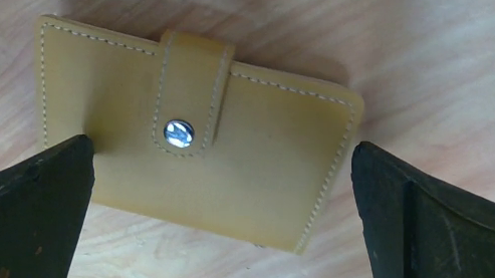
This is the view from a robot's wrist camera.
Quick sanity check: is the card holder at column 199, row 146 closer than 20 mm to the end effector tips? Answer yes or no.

yes

